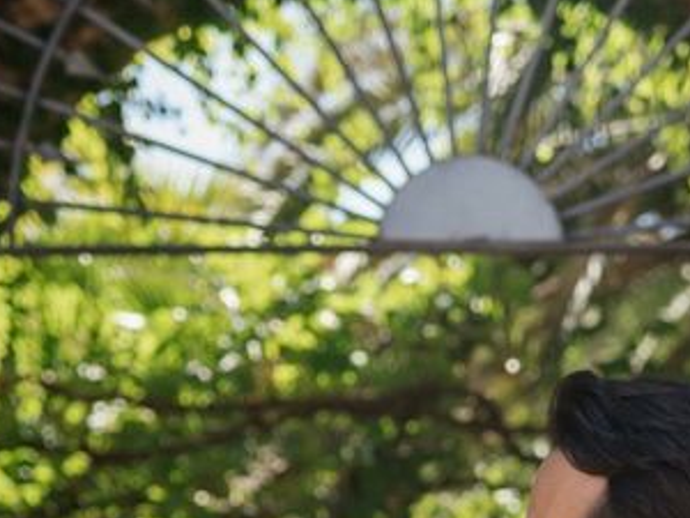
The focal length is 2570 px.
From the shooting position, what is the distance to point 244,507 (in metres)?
12.1

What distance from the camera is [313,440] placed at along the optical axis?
37.4 ft

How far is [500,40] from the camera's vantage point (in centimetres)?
1080

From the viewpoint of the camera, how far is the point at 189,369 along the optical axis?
37.9 ft

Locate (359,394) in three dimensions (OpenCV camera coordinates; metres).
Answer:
(0.06, 0.59, 11.15)

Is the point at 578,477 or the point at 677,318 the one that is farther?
the point at 677,318

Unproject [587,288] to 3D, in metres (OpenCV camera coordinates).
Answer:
(1.11, 0.14, 11.72)

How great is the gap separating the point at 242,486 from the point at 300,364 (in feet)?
5.32

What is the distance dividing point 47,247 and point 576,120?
201 inches

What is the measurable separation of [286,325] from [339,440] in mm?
562

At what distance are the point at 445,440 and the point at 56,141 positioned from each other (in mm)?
3742

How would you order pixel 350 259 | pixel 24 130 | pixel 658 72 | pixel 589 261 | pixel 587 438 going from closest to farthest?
1. pixel 587 438
2. pixel 24 130
3. pixel 658 72
4. pixel 589 261
5. pixel 350 259

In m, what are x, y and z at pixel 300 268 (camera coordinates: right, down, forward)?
(-0.20, 0.04, 11.67)

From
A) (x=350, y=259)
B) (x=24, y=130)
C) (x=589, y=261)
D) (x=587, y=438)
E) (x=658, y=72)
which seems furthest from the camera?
(x=350, y=259)

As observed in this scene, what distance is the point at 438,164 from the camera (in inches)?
228

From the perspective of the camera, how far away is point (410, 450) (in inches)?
428

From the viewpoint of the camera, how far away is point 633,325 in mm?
12397

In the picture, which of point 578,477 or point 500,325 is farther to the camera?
point 500,325

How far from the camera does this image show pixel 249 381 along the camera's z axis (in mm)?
11411

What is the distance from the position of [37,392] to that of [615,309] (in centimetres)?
277

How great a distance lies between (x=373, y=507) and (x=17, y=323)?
177cm

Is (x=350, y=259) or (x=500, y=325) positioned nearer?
(x=500, y=325)

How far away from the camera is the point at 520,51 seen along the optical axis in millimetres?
10200
